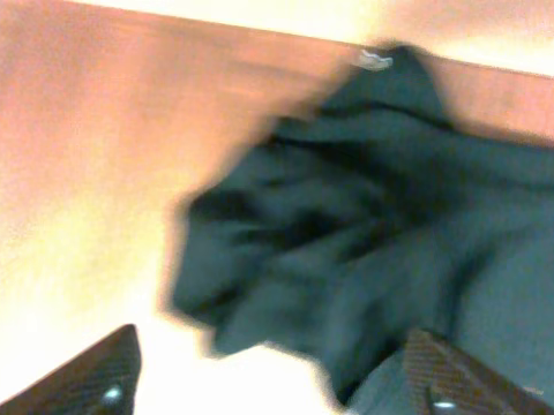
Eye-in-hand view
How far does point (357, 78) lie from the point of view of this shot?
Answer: Approximately 327 mm.
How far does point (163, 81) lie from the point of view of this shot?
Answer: Approximately 369 mm.
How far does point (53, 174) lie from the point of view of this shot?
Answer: Approximately 389 mm.
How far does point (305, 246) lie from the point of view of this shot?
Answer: Approximately 315 mm.
